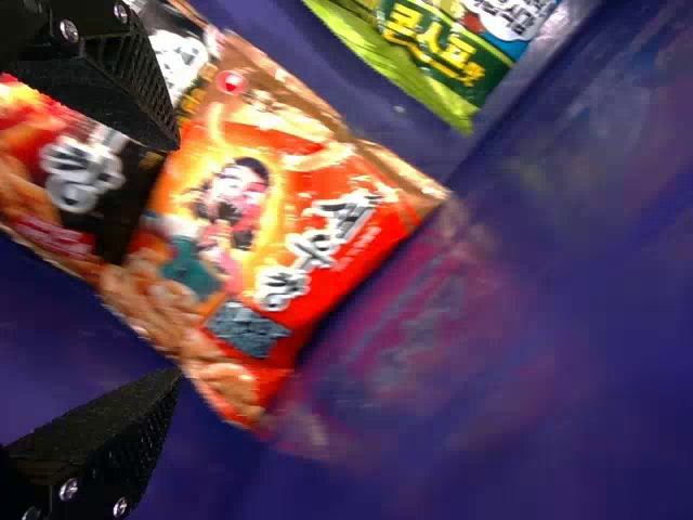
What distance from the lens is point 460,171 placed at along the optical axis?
29.2 cm

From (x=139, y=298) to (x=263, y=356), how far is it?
0.096 m

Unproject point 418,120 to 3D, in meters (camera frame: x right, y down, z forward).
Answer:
(0.047, -0.097, 0.300)

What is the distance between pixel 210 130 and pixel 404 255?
0.148 meters

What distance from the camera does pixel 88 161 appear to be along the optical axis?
0.273 metres

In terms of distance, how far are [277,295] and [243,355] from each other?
0.168 ft

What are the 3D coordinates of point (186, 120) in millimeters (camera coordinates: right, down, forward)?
(-106, -88, 274)

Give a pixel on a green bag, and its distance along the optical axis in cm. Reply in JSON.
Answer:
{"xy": [433, 54], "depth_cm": 24.7}

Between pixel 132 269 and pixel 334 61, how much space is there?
0.200 meters

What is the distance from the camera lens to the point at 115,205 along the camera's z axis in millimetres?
283

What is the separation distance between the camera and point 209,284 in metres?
0.282

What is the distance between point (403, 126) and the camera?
302 millimetres

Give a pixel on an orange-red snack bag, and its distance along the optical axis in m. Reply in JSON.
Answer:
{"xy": [314, 233], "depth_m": 0.269}

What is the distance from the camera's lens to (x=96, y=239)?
0.947ft

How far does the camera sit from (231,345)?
0.944 feet

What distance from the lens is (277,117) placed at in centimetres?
26.5
